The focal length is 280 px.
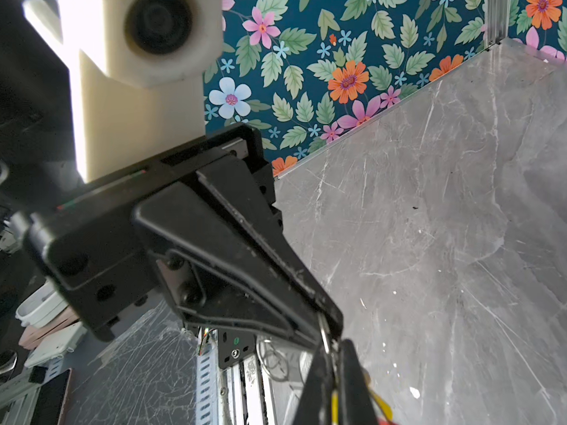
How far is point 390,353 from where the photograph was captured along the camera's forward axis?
1.245ft

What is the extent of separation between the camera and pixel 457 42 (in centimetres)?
62.2

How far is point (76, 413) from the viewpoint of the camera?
0.61 m

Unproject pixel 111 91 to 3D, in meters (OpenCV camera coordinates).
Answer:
(-0.053, -0.037, 0.099)

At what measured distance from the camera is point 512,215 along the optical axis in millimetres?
377

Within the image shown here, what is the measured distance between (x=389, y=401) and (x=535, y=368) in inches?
6.75

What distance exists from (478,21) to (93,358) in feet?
3.61

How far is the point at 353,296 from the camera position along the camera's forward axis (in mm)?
447

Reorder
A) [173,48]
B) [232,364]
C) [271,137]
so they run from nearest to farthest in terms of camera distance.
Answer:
[173,48] → [232,364] → [271,137]

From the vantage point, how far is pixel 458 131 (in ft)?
1.65

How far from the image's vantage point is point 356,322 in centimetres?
42.6

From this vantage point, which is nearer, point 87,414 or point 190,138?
point 190,138

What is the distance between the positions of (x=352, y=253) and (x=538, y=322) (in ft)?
0.88

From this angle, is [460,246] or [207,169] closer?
[207,169]

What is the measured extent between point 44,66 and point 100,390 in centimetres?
63.2

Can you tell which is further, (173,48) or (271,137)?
(271,137)

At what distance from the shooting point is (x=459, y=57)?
2.123 ft

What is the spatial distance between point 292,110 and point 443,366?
0.56 meters

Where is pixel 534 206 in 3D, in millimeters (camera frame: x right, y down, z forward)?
(371, -8, 366)

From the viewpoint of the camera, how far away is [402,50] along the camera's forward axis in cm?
61.9

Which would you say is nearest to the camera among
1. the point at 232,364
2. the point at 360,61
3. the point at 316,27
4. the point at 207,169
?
the point at 207,169

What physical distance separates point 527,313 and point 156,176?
42.2cm

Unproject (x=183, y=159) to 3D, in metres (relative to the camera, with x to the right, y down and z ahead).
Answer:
(-0.043, -0.023, 0.136)
